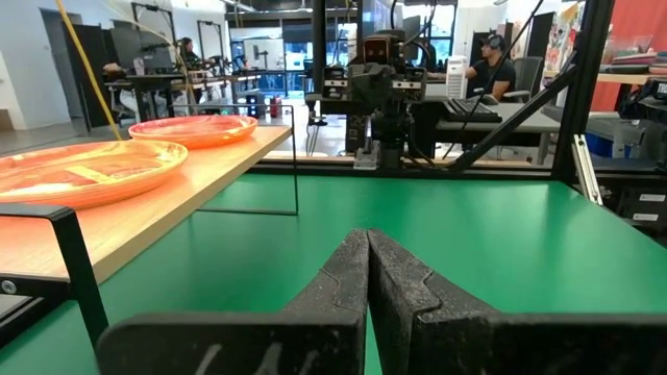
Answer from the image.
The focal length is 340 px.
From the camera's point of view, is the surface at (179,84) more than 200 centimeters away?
yes
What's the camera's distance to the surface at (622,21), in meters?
2.645
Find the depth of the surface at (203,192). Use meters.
0.267
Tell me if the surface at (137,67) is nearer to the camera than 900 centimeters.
yes
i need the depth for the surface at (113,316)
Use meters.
0.351
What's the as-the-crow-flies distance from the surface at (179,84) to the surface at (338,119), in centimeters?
353.5
